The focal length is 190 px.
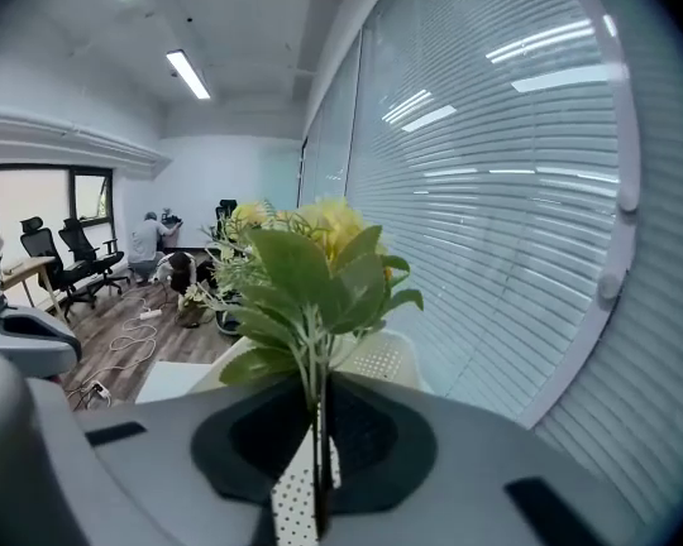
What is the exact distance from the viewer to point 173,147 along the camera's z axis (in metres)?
2.633

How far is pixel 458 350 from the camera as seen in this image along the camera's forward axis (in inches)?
14.53

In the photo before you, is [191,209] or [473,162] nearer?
[473,162]

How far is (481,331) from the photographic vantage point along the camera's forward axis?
325 millimetres

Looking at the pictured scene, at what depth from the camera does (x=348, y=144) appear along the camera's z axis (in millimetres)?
1022

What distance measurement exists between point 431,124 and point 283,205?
3.682 metres

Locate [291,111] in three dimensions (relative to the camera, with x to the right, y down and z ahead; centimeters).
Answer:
(-92.8, -325.4, 311.6)

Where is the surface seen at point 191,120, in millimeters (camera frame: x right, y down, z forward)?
(-2907, -3120, 2567)

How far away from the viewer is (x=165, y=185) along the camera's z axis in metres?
2.813

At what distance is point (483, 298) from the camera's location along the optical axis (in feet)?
1.075

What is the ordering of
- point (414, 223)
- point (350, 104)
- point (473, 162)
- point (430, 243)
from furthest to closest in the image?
point (350, 104), point (414, 223), point (430, 243), point (473, 162)

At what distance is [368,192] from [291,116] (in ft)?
12.460

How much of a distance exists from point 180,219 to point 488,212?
4.674 m

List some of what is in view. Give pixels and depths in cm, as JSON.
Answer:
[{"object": "flowers", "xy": [307, 273], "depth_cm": 9.4}]

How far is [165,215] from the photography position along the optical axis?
2.979 m

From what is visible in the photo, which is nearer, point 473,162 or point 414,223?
point 473,162

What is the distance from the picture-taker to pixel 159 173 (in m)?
2.703

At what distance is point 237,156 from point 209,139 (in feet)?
2.316
